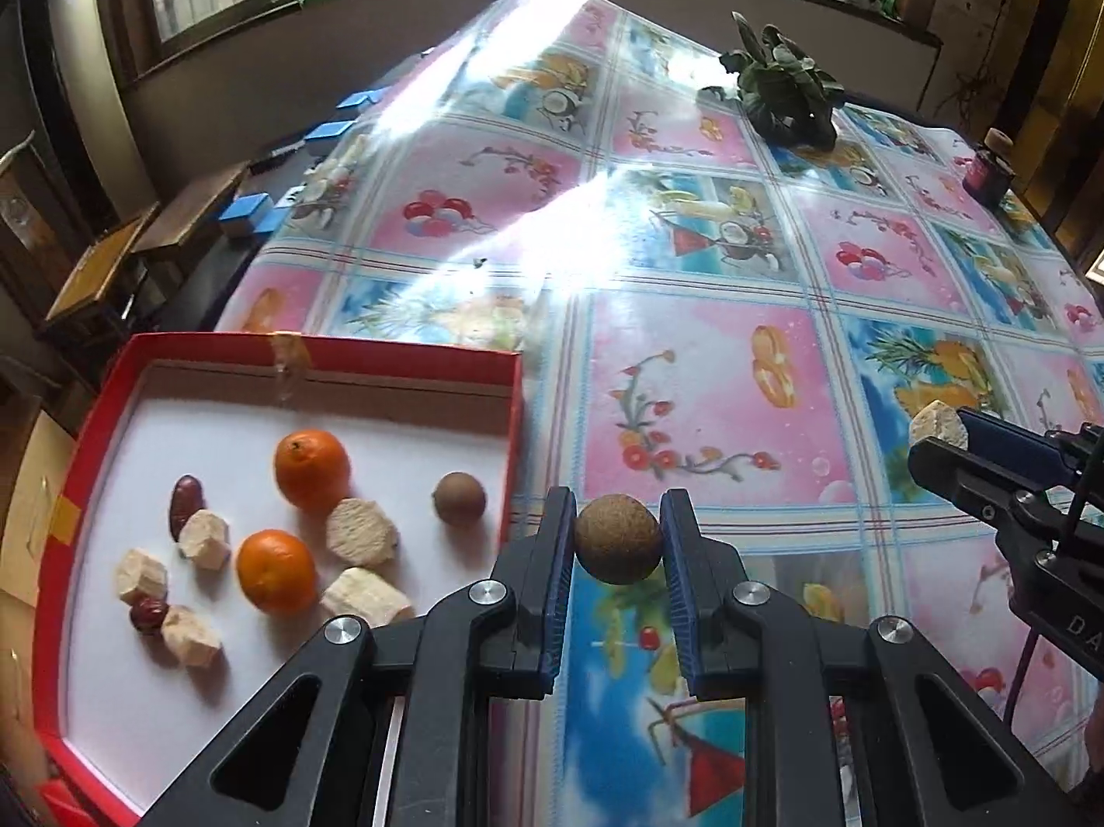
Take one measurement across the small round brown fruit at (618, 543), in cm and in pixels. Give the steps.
True span ≈ 2.3 cm
Endpoints: (618, 493), (618, 585)
Span in pixels = 585 - 493 = 92 px
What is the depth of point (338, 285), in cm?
25.0
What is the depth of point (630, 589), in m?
0.175
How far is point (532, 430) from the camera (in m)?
0.214
